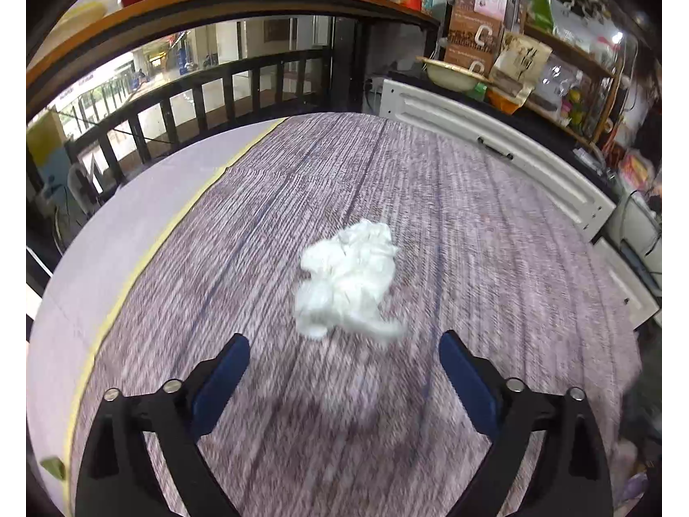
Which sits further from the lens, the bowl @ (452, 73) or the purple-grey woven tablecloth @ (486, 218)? The bowl is the farther one.
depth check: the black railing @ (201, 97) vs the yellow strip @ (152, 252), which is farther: Farther: the black railing
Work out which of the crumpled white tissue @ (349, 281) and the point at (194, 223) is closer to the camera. That's the crumpled white tissue @ (349, 281).
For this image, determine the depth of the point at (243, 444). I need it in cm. 10.7 cm, roughly.
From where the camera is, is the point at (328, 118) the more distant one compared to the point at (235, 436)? yes
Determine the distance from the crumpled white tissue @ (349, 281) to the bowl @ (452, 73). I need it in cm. Just about 69.1 cm.
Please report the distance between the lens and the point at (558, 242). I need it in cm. It's roughly 22.9 cm from the lens.
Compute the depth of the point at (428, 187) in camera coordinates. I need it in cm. Maybe 26.2 cm.
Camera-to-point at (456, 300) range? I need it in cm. The point at (456, 300) sits about 17.5 cm away.
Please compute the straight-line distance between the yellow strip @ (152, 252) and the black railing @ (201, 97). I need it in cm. About 93.6 cm, straight-line.
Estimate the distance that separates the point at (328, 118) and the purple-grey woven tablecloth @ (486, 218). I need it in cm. approx 29.4 cm
